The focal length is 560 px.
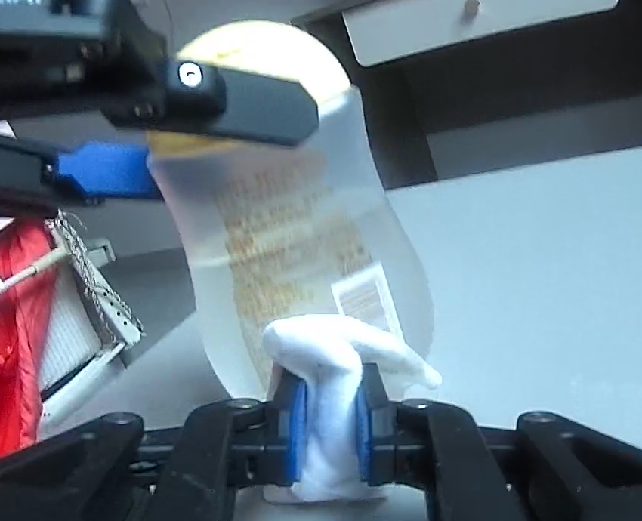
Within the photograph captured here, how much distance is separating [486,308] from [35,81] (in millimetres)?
188

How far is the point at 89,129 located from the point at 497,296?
235.4cm

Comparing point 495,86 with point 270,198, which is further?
point 495,86

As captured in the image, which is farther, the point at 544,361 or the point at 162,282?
the point at 162,282

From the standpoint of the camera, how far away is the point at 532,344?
18.8 cm

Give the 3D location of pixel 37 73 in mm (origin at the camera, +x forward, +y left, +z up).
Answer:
(92, 54, 35)

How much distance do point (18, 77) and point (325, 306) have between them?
0.107 metres

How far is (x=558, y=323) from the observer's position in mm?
196

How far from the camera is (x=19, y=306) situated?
636 mm

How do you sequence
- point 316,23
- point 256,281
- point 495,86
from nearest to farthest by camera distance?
point 256,281 < point 316,23 < point 495,86

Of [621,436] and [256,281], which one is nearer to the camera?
[621,436]

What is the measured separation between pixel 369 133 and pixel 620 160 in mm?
1060

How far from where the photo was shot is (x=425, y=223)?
356 mm

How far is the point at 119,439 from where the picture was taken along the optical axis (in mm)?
83

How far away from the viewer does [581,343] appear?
179 millimetres

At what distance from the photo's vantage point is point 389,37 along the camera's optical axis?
42.82 inches

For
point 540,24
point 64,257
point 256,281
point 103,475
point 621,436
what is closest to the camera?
point 103,475

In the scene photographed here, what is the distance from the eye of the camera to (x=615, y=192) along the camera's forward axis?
0.294 m

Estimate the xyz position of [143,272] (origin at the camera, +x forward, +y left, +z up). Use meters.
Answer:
(2.522, 0.821, -0.061)

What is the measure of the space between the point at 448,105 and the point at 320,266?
1.575 meters

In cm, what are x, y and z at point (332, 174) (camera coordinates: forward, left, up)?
(16.0, -0.3, 2.5)

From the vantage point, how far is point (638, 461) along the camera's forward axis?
6.7 cm

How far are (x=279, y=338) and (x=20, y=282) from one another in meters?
0.630
